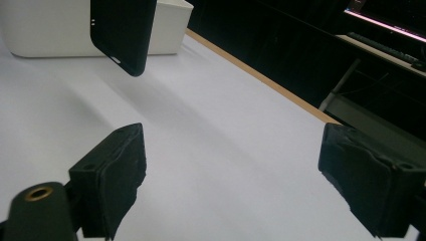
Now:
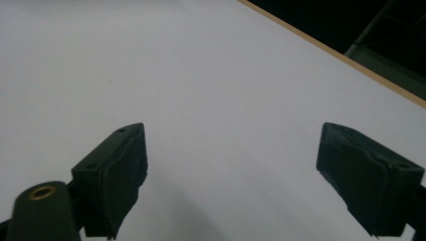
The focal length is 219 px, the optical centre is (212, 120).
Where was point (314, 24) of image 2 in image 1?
[296, 73]
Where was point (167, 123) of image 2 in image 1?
[168, 176]
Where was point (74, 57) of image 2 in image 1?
[92, 116]
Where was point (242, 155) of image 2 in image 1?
[231, 206]
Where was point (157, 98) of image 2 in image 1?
[160, 154]
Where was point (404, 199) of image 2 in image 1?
on the gripper
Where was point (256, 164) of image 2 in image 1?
[242, 214]
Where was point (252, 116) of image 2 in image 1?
[239, 171]
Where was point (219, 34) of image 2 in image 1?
[212, 93]
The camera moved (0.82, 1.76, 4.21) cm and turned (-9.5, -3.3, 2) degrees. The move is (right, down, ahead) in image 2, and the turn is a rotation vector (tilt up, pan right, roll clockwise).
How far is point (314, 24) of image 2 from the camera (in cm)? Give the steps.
In image 1: (296, 73)
Lens distortion: small
Without the rotation = (296, 73) rotated by (9.5, 3.3, -2) degrees = (313, 28)
Shift in y = 28 - 24 = 4 px, too small to triangulate
Depth by eye ~ 157.6 cm
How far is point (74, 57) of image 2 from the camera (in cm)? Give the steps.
In image 1: (92, 116)
Lens distortion: small
Without the rotation = (92, 116) rotated by (9.5, 3.3, -2) degrees = (106, 84)
Shift in x = 106 - 74 = 32 px
Pixels from centre = 106 - 212 = -106 px
Depth = (focal length * move right - pixels from centre * move ahead) / shift = (219 * 0.82 - (-106) * 4.21) / 32 = (179.58 - (-446.26)) / 32 = 625.84 / 32 = 19.6 cm
